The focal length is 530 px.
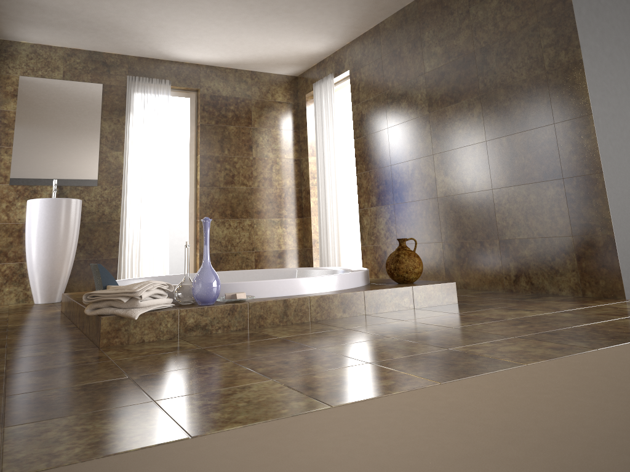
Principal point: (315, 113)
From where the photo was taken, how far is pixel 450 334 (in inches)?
84.2

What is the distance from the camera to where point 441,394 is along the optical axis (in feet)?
4.29

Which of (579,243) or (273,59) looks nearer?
(579,243)

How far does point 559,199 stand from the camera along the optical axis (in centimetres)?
338

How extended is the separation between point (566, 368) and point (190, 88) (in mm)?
5170

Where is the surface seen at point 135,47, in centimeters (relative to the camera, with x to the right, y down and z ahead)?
(-190, -70, 561)

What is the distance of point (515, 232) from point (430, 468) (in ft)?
9.92

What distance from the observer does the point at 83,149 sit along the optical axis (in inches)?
211

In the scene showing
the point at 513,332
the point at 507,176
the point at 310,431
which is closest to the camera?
the point at 310,431

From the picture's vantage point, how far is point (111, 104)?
5.60 metres

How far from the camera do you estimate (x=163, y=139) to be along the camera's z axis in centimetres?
577

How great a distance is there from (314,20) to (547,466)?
4552mm

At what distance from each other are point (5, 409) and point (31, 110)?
174 inches

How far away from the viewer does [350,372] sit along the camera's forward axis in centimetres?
157

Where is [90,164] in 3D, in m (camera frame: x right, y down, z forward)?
(-2.26, 0.51, 5.35)

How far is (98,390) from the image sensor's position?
59.1 inches

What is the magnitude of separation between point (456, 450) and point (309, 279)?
6.48ft

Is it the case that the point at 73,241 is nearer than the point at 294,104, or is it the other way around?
the point at 73,241

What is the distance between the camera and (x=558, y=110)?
344 cm

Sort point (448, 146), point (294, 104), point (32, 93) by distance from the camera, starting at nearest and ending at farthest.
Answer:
point (448, 146) < point (32, 93) < point (294, 104)

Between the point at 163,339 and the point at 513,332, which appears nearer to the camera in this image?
the point at 513,332

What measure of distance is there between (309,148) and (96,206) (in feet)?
8.01

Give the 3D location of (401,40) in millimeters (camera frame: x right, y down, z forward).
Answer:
(804, -680, 4948)
